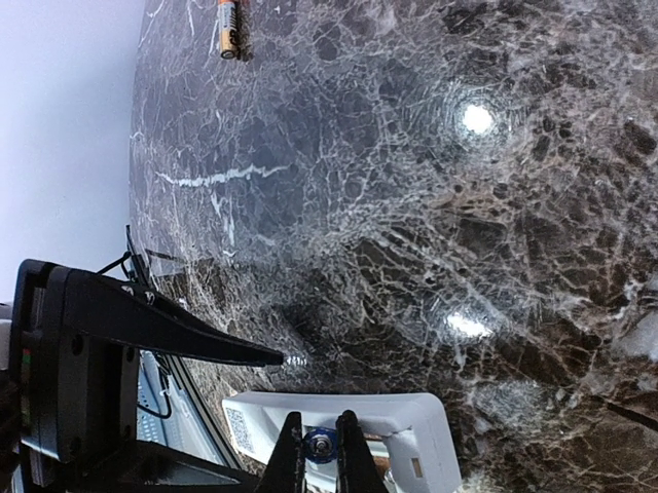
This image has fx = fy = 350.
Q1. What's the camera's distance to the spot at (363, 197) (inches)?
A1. 4.4 inches.

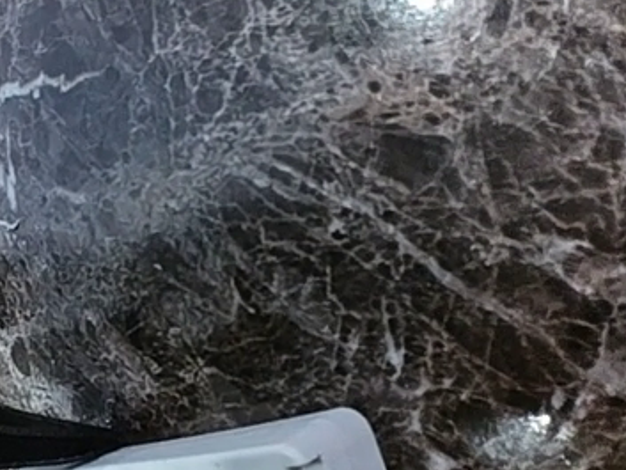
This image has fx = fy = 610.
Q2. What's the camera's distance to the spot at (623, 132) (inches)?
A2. 3.0 inches.

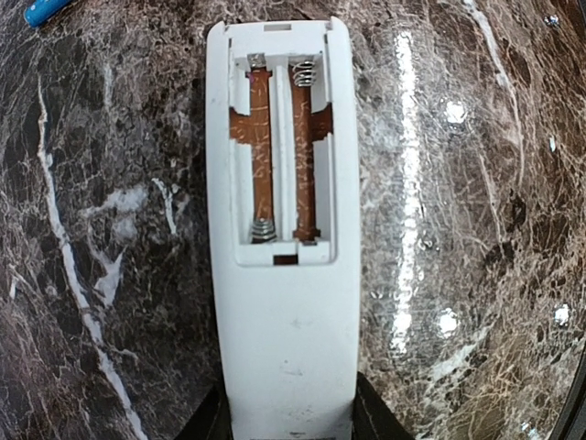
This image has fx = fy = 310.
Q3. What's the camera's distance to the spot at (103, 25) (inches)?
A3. 3.4 inches.

